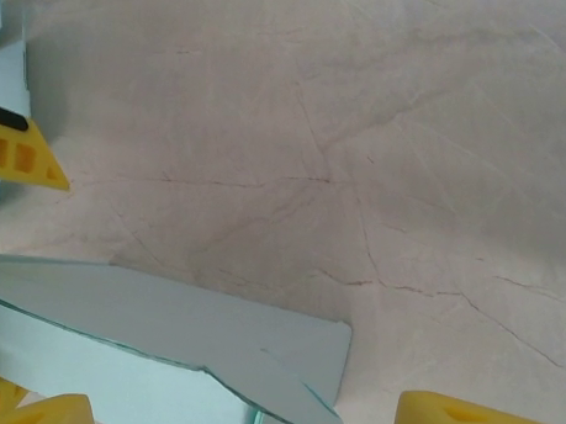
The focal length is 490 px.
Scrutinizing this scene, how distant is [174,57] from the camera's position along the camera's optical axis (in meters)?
0.300

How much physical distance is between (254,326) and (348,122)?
0.116 metres

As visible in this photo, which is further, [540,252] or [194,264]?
[194,264]

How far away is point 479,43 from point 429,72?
0.079 ft

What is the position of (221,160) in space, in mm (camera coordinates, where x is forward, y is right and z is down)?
(276, -36, -29)

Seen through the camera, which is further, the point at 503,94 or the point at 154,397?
the point at 503,94

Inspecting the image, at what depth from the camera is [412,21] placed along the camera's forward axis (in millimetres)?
252

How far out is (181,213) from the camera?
0.278 metres

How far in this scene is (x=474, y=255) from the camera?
0.223 m

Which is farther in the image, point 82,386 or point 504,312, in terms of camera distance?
point 504,312

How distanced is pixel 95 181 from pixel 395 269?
0.636 feet

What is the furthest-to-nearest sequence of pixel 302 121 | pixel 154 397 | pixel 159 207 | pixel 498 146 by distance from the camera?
pixel 159 207 → pixel 302 121 → pixel 498 146 → pixel 154 397

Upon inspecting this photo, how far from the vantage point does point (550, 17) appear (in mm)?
231

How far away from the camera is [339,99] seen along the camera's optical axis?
258 millimetres

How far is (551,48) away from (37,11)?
1.100 ft

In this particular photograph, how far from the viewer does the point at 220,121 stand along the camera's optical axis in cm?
28.1

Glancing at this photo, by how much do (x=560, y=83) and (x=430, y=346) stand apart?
128mm

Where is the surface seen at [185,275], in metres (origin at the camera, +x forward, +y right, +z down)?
(0.270, -0.056, 0.036)

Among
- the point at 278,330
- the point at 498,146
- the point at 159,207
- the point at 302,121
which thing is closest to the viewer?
the point at 278,330

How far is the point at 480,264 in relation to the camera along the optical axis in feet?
0.727

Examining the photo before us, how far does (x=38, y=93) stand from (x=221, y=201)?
17.5 centimetres

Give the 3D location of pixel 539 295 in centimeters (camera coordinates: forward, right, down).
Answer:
(21.2, 10.7, 3.5)

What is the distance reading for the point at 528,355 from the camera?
209 mm
